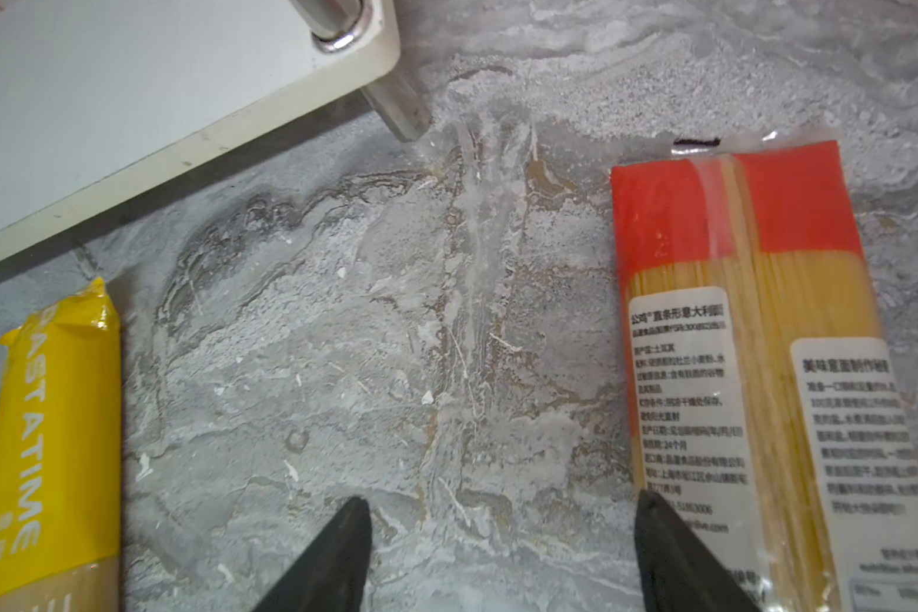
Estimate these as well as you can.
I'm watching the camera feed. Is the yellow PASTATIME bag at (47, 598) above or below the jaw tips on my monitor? below
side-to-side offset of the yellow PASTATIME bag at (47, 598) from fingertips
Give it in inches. 8.4 inches left
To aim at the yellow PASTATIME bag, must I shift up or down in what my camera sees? down
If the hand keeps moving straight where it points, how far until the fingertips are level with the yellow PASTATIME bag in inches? ~1.8 inches
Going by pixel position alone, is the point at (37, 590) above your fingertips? no
